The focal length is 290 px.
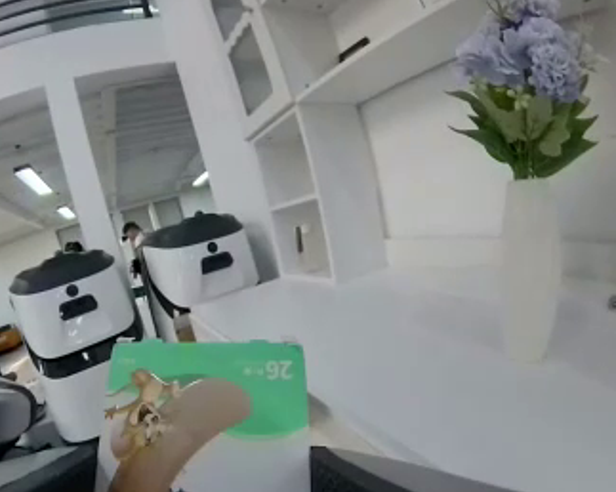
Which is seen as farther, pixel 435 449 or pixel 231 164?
pixel 231 164

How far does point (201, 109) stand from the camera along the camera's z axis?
1.820m

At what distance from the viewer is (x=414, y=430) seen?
26.3 cm

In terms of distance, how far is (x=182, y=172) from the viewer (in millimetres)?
4264

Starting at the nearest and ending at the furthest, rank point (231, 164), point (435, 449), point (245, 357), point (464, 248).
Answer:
point (245, 357) → point (435, 449) → point (464, 248) → point (231, 164)

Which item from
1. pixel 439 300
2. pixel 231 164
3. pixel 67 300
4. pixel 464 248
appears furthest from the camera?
pixel 231 164

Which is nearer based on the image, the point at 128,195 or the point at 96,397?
the point at 96,397

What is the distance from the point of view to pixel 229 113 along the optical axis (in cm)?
153.6

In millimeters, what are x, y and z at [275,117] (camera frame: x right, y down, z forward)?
(-81, -388, 869)

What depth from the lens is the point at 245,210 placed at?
1.733 meters

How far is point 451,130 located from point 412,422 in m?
0.712

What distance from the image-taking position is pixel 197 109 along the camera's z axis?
1.878 metres

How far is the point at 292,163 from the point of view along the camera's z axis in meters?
1.109

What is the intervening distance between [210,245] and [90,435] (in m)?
1.068

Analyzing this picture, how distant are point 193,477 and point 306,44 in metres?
1.030

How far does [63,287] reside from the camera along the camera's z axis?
2.885 ft

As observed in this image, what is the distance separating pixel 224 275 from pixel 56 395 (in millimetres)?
968

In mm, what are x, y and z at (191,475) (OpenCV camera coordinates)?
(-28, 63, 59)

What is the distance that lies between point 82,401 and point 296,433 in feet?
4.376

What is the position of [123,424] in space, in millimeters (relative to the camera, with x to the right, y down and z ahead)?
(-52, 52, 62)

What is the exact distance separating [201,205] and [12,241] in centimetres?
355.5

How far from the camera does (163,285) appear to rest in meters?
1.247
